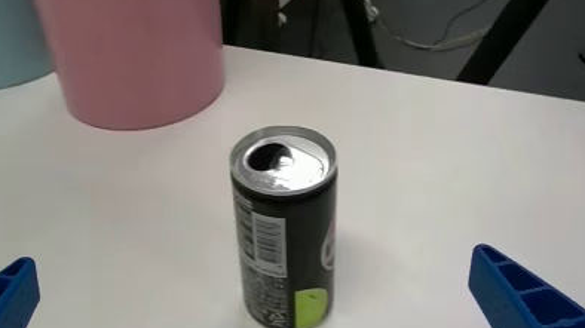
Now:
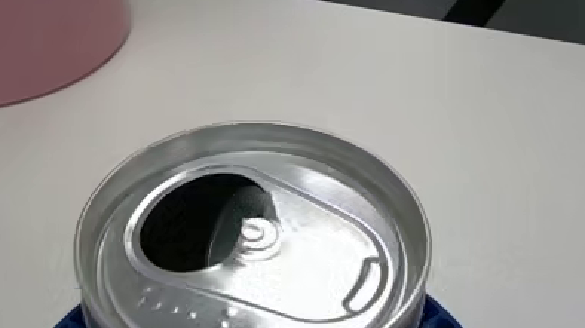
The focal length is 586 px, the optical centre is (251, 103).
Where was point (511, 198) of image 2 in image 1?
[439, 177]
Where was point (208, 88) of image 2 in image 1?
[272, 118]
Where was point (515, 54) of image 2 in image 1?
[467, 97]
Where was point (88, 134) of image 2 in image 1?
[204, 142]
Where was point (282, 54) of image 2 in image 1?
[318, 98]
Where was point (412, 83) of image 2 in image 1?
[395, 115]
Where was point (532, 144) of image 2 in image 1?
[461, 150]
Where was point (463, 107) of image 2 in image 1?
[424, 129]
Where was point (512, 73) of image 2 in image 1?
[462, 109]
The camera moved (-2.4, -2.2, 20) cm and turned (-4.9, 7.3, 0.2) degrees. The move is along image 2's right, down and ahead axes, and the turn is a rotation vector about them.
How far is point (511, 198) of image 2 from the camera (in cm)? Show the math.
Match in image 1: (439, 177)
Lens distortion: small
Corrected for the turn = (439, 177) rotated by (4.9, -7.3, -0.2) degrees = (359, 124)
Disparity in x = 359 - 511 = -152 px
Pixels from centre = 359 - 251 = 108 px
Depth = (focal length * move right - pixels from centre * move ahead) / disparity = (586 * (-2.4) - 108 * 20) / (-152) = (-1406.4 - 2160) / (-152) = -3566.4 / (-152) = 23.5 cm
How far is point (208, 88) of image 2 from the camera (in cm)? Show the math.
Match in image 1: (272, 118)
Lens distortion: small
Corrected for the turn = (272, 118) rotated by (4.9, -7.3, -0.2) degrees = (197, 68)
Disparity in y = 68 - 88 = -20 px
Pixels from centre = 68 - 103 = -35 px
Depth = (focal length * move down - pixels from centre * move ahead) / disparity = (586 * (-2.2) - (-35) * 20) / (-20) = (-1289.2 - (-700)) / (-20) = -589.2 / (-20) = 29.5 cm
